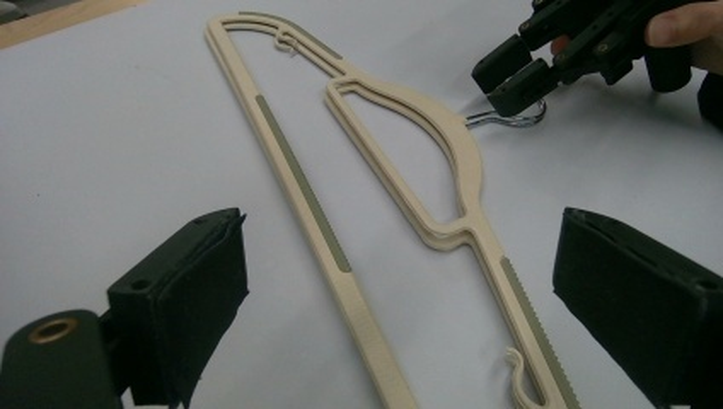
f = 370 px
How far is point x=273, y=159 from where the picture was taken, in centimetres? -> 23.7 centimetres.
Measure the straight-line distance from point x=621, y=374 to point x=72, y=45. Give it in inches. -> 17.6 inches.
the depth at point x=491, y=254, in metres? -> 0.198 metres.
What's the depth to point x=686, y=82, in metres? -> 0.253 metres.
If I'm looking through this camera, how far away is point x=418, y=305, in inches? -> 7.2 inches.
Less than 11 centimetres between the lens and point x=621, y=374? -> No.
